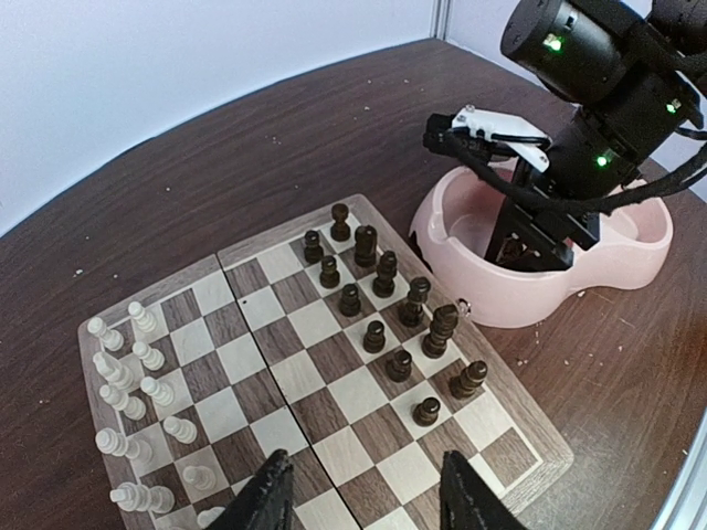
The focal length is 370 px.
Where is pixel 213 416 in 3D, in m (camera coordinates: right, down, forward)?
(-0.099, 0.093, 0.221)

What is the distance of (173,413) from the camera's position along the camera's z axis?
0.22m

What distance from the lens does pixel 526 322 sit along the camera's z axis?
285mm

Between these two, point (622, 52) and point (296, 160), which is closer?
point (622, 52)

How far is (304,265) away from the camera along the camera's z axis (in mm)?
292

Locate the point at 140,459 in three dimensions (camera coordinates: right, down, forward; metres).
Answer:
(-0.145, 0.120, 0.192)

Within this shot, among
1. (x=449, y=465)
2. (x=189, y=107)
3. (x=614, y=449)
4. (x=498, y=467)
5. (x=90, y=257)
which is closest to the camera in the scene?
(x=449, y=465)

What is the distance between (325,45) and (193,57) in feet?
0.78

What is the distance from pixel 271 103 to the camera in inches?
19.16

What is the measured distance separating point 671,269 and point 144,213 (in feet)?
1.98

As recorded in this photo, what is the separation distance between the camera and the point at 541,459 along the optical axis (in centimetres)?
20.7

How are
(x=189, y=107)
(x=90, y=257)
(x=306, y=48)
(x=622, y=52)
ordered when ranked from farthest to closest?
1. (x=306, y=48)
2. (x=189, y=107)
3. (x=90, y=257)
4. (x=622, y=52)

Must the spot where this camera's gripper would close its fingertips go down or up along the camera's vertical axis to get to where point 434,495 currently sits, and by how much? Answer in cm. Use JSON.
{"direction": "down", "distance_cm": 8.0}

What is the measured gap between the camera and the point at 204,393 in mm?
229

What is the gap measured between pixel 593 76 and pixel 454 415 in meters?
0.22

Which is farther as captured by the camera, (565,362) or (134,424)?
(565,362)

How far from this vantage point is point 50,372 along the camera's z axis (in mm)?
250

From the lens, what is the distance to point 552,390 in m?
0.26

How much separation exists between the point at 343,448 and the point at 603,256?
268 mm

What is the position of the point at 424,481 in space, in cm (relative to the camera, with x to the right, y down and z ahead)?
(3.7, 12.6, 20.2)

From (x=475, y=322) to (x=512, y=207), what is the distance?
10.2 cm

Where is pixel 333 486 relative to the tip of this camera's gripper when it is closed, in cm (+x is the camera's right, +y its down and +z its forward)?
(-1.9, 7.4, 10.7)

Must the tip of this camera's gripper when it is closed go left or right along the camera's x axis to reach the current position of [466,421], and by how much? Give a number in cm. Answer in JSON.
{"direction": "right", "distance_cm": 6.6}

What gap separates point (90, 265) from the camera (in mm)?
319

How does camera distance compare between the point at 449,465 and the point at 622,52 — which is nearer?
the point at 449,465

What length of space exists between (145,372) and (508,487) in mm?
262

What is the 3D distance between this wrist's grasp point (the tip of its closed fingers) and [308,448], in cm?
13.6
